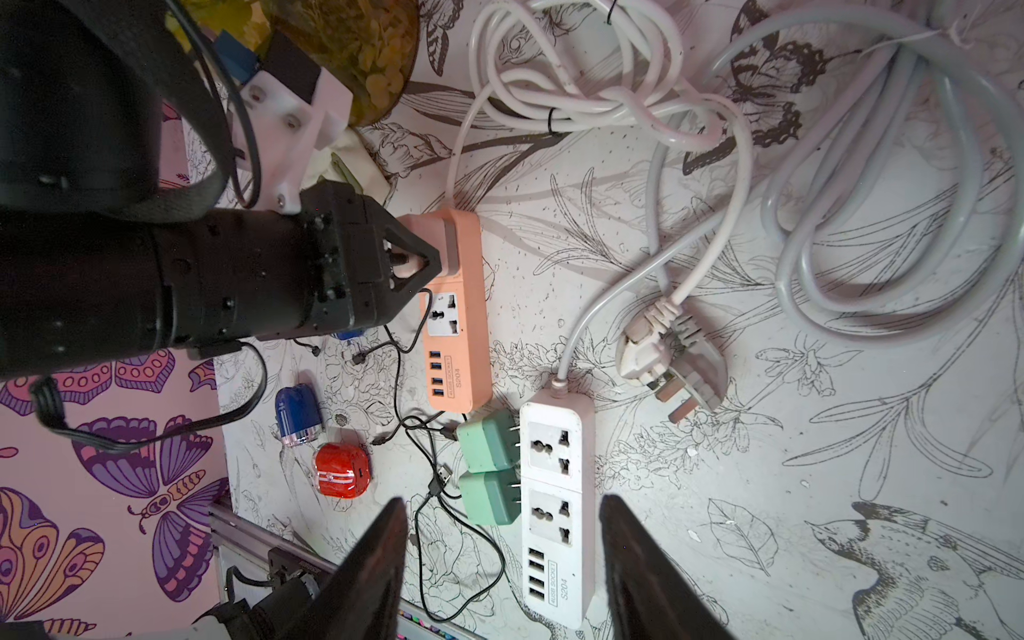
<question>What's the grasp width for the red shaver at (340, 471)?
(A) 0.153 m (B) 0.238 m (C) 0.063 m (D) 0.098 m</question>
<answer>C</answer>
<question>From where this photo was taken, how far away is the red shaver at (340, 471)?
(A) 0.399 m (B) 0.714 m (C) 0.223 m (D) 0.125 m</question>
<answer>A</answer>
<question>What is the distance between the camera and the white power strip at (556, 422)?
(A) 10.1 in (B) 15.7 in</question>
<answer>A</answer>
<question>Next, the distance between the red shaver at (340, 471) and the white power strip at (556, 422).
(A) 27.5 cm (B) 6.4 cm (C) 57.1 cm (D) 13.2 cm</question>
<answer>A</answer>
